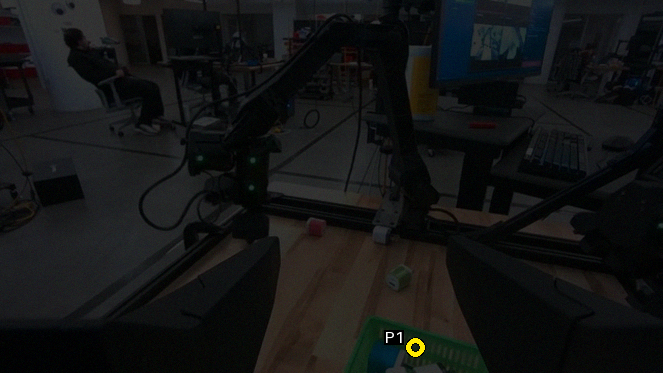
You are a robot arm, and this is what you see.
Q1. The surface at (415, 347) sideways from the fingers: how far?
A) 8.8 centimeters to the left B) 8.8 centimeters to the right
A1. B)

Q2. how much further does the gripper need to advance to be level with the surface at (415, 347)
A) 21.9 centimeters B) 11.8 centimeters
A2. A)

